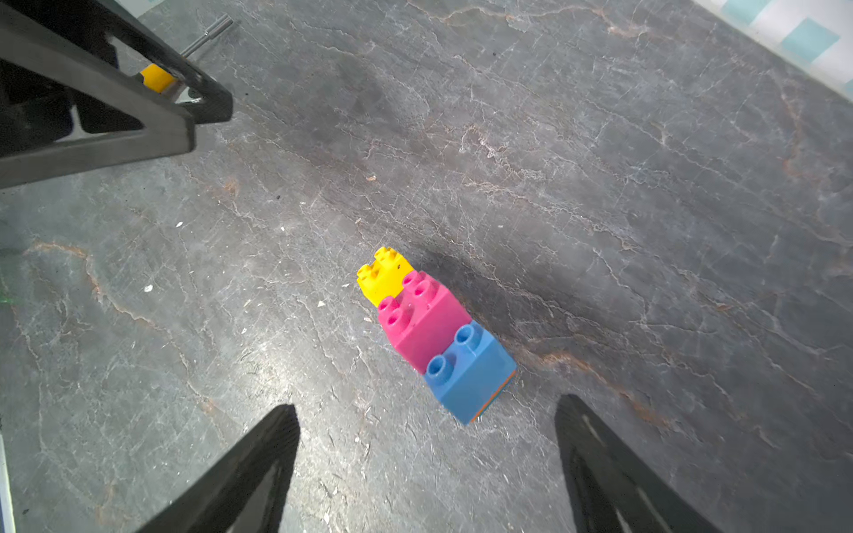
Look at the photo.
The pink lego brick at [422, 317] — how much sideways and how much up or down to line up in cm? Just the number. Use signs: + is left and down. [+0.0, -1.4]
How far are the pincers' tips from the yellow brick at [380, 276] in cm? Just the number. 9.7
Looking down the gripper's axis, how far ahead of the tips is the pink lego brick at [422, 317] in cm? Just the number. 3.5
